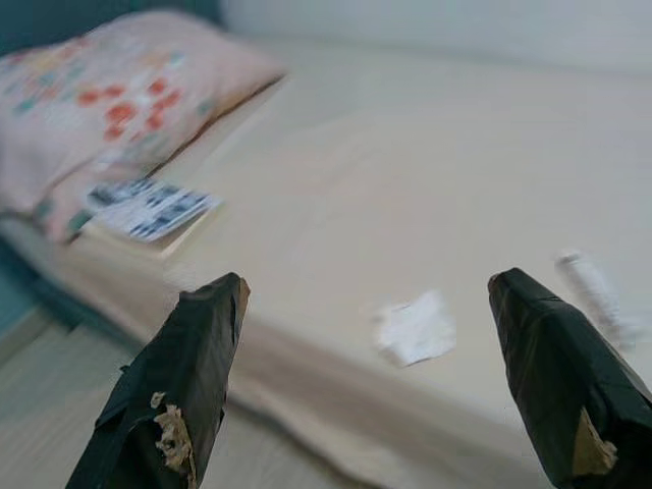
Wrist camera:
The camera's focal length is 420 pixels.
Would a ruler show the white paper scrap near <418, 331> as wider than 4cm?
yep
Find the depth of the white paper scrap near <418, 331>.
47.1cm
